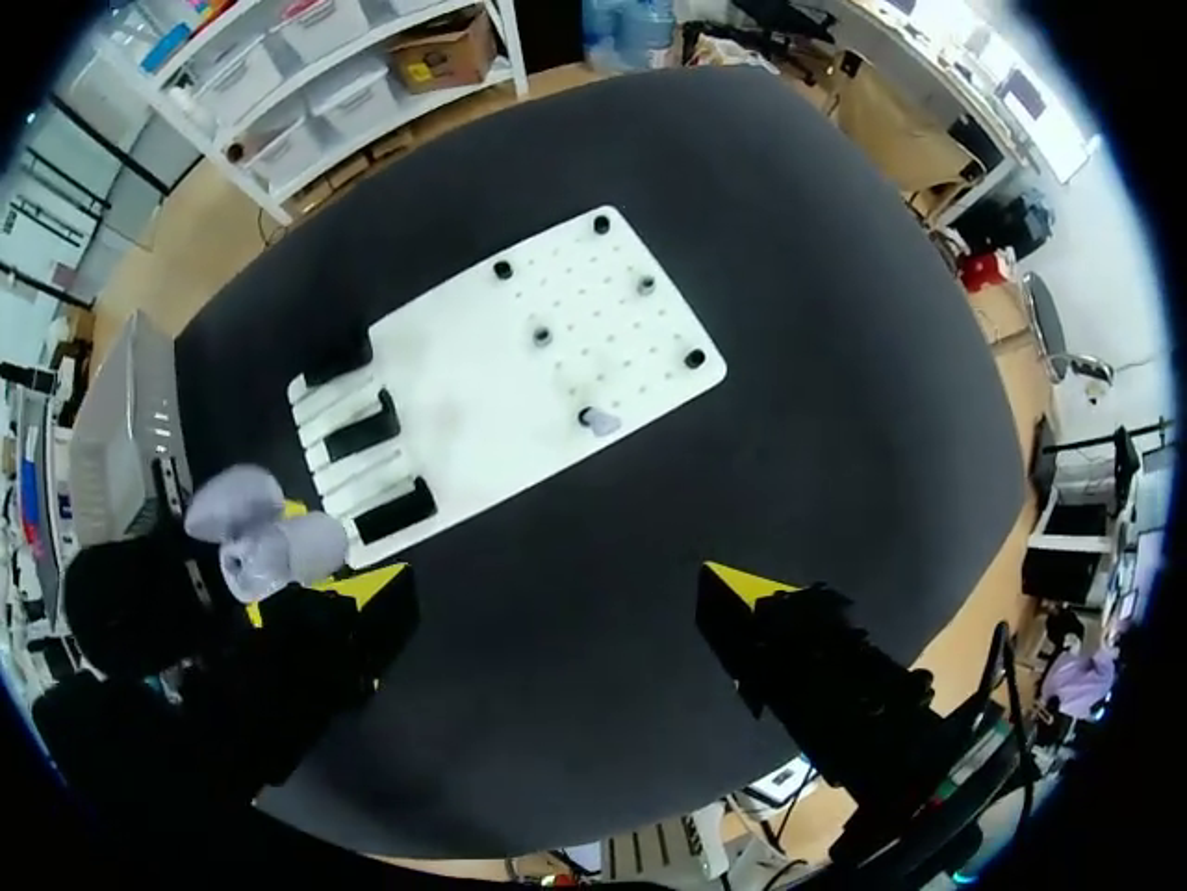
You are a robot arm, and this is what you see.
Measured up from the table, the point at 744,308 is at 0.0 cm.
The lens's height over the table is 24.9 cm.
